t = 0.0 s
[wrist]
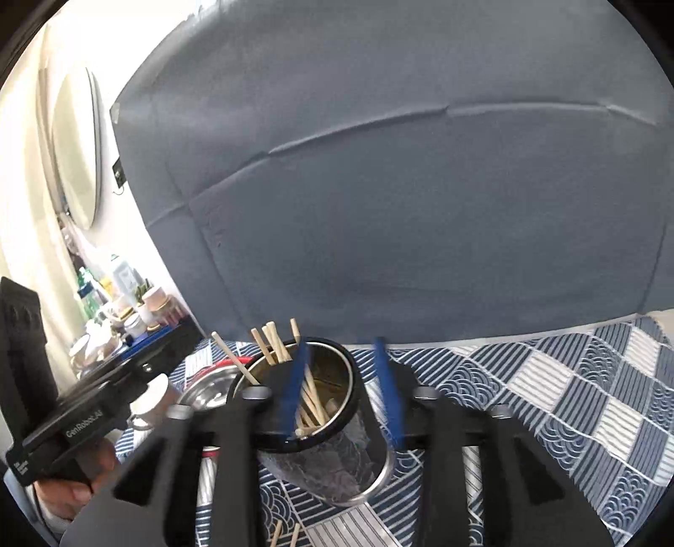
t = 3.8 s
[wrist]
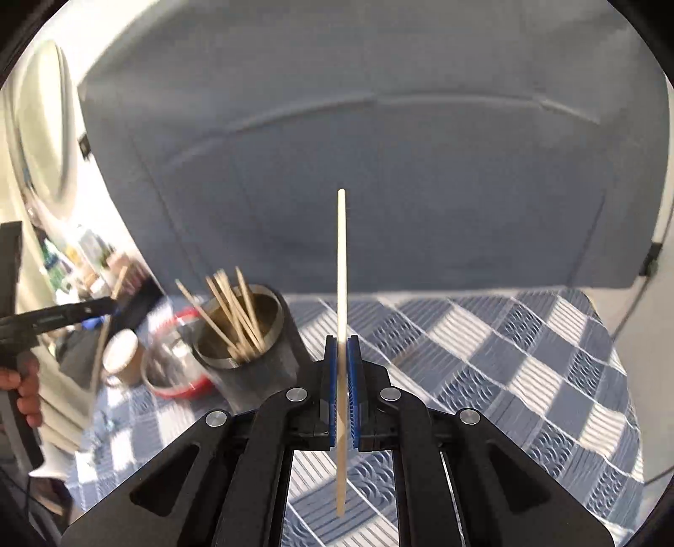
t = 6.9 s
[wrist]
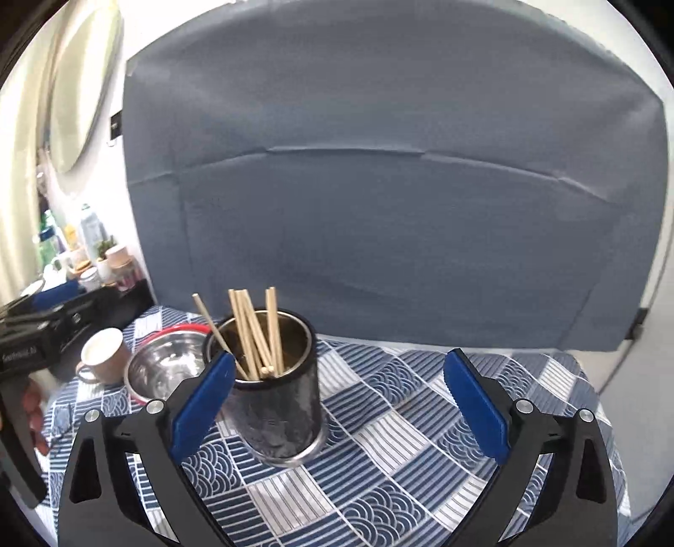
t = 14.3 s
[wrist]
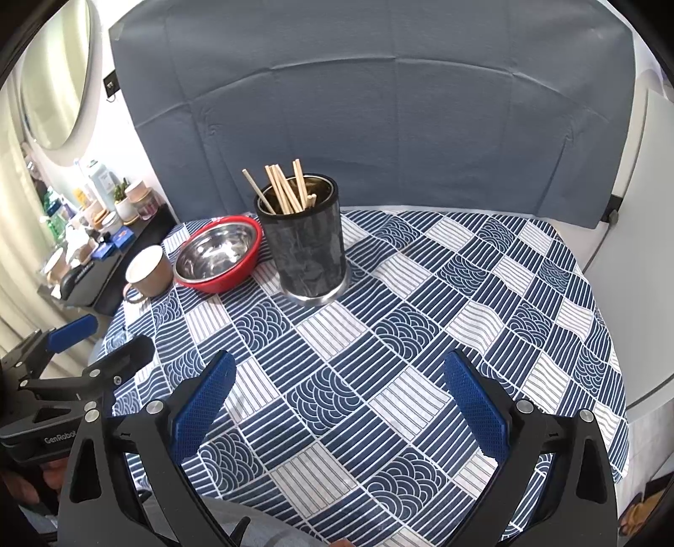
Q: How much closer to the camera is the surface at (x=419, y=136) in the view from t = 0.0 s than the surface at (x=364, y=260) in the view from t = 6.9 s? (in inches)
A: 5.9 inches
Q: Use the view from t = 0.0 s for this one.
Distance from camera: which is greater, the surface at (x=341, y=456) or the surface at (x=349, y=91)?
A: the surface at (x=349, y=91)
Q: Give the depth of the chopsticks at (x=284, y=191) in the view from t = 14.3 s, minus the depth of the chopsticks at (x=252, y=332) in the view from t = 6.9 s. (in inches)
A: 3.3 inches
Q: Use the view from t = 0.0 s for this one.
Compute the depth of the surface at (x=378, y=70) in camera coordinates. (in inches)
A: 7.6 inches
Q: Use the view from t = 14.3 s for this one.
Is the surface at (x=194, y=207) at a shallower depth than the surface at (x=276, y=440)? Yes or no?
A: no
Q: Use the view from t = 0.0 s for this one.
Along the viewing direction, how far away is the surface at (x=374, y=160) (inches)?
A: 9.8 inches
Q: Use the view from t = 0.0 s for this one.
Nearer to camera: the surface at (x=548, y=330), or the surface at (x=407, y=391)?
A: the surface at (x=407, y=391)
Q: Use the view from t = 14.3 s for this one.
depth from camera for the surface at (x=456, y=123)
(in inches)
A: 14.2 inches
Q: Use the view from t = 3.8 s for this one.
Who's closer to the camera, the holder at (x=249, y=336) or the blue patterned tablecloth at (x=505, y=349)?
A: the holder
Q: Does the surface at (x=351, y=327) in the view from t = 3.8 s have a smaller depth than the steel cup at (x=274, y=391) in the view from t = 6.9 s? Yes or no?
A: no
